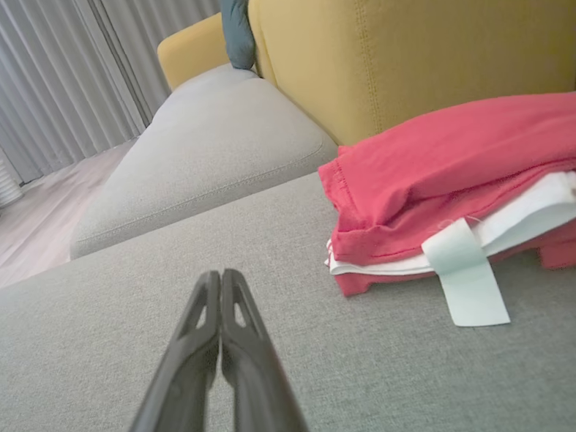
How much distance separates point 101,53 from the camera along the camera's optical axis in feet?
10.668

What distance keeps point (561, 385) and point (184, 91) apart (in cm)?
205.1

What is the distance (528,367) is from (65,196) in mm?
2839

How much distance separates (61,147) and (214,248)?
400.5 cm

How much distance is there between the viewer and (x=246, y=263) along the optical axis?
29.8 centimetres

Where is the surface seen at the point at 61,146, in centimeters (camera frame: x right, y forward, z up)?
(-237.4, 352.2, 75.5)

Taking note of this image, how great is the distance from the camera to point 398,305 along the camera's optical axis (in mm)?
222

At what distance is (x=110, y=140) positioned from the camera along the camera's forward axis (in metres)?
3.595

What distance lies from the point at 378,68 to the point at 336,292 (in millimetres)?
401

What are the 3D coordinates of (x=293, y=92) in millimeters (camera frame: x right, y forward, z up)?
(9, 1087, 349)

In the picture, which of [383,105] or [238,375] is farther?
[383,105]

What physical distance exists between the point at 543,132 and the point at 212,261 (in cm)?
23.6

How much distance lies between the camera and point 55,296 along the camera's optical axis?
1.152 ft

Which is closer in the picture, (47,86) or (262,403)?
(262,403)

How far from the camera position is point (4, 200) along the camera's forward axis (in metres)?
2.840

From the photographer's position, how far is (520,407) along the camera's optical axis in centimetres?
16.4

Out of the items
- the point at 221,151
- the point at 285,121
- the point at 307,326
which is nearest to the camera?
the point at 307,326

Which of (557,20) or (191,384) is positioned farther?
(557,20)

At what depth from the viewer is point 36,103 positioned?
3.319m

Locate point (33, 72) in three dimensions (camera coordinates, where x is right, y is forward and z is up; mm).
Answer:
(-2445, 3211, 1419)

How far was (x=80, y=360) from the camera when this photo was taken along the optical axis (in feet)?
0.805

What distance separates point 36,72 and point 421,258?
13.609 ft

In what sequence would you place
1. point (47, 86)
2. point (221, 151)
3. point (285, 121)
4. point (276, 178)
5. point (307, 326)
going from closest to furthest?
point (307, 326)
point (276, 178)
point (221, 151)
point (285, 121)
point (47, 86)
